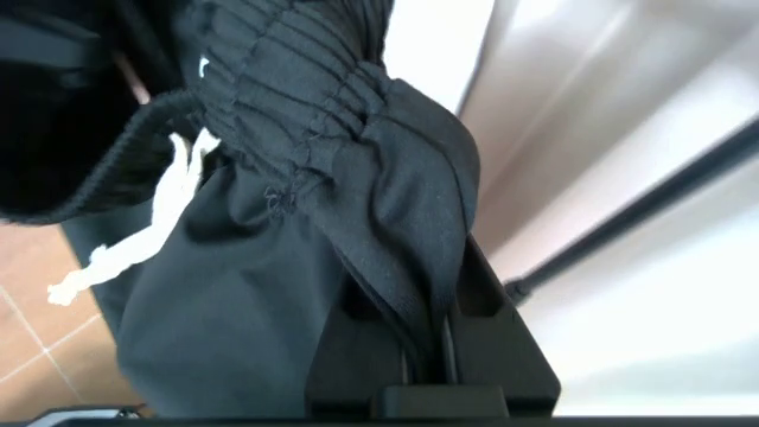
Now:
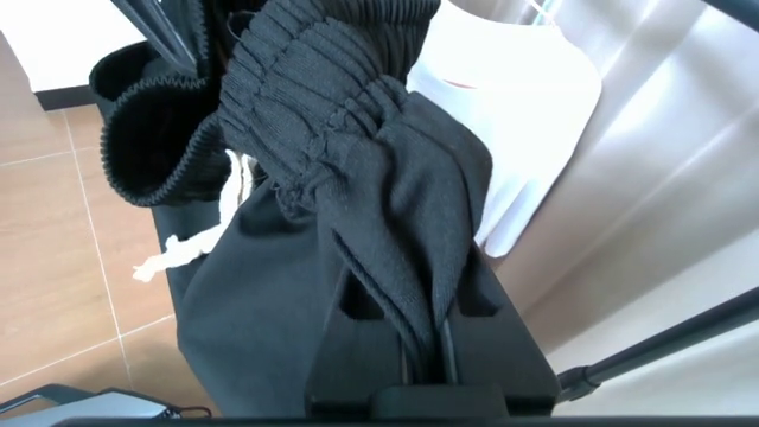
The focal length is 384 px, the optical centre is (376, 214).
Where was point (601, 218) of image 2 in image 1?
[522, 116]
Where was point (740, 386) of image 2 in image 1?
[659, 249]
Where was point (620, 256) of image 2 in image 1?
[545, 151]
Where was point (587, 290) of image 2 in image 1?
[518, 190]
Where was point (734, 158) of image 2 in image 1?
[645, 27]
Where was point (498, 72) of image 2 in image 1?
out of view
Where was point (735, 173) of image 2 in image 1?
[647, 44]
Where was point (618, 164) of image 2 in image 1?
[532, 54]
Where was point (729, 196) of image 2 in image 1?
[643, 70]
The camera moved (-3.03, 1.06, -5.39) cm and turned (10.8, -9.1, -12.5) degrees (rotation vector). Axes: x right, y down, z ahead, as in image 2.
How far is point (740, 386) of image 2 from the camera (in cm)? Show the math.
In image 1: (659, 249)
Lens distortion: too large to triangulate
Estimated depth ≈ 50.5 cm
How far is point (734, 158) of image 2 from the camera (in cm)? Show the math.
In image 1: (645, 27)
Lens distortion: too large to triangulate
Estimated depth ≈ 42.5 cm
